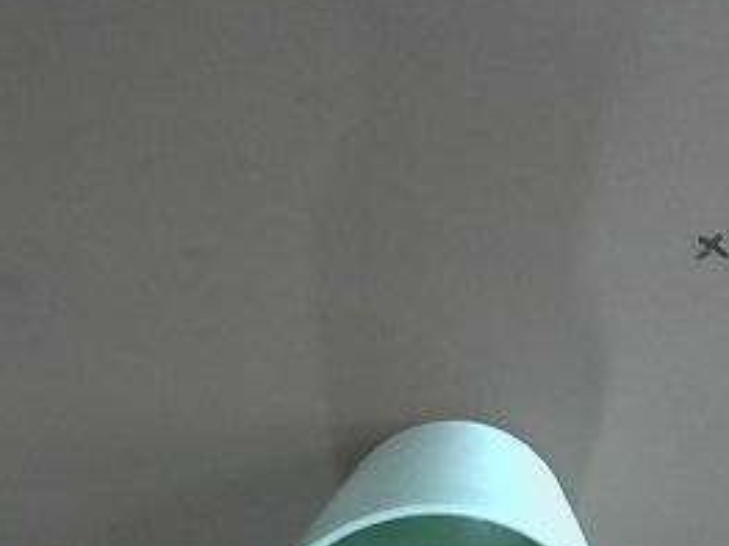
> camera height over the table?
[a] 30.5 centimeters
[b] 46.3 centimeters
a
